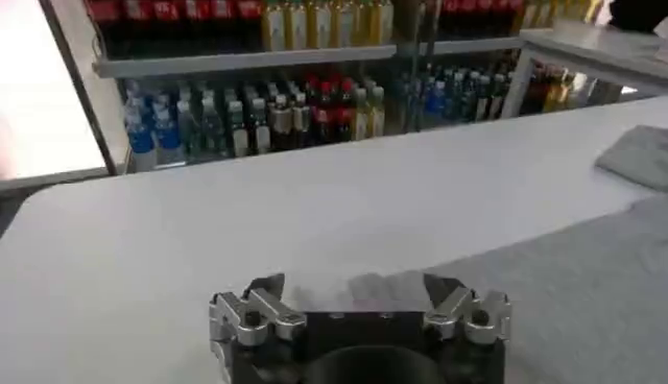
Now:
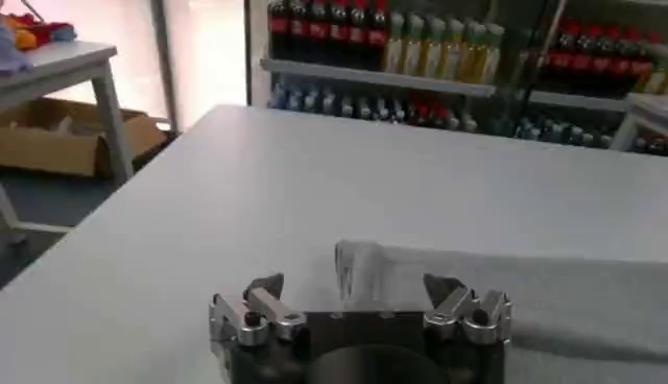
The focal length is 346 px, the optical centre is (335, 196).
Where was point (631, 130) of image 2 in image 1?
[529, 67]
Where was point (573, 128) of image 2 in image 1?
[471, 73]
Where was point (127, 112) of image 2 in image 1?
out of view
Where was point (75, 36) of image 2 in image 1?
out of view
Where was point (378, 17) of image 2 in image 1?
out of view
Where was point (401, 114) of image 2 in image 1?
[301, 96]
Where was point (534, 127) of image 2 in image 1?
[438, 80]
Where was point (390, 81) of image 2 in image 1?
[277, 62]
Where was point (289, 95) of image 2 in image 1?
[152, 104]
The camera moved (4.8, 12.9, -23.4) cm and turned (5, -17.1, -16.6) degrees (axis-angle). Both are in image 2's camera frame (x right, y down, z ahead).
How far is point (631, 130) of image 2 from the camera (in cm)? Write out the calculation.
Same point in image 1: (529, 67)
Lens distortion: small
With the camera's turn undone = (529, 67) rotated by (-5, 17.1, 16.6) degrees = (725, 162)
Parallax in x = 725 - 631 = 94 px
Pixels from centre = 725 - 335 = 390 px
Depth = (focal length * move right - pixels from centre * move ahead) / parallax = (346 * 4.8 - 390 * (-23.4)) / 94 = (1660.8 - (-9126)) / 94 = 10786.8 / 94 = 114.8 cm
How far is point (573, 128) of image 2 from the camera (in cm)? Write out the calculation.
Same point in image 1: (471, 73)
Lens distortion: small
With the camera's turn undone = (471, 73) rotated by (-5, 17.1, 16.6) degrees = (637, 152)
Parallax in x = 637 - 573 = 64 px
Pixels from centre = 637 - 335 = 302 px
Depth = (focal length * move right - pixels from centre * move ahead) / parallax = (346 * 4.8 - 302 * (-23.4)) / 64 = (1660.8 - (-7066.8)) / 64 = 8727.6 / 64 = 136.4 cm
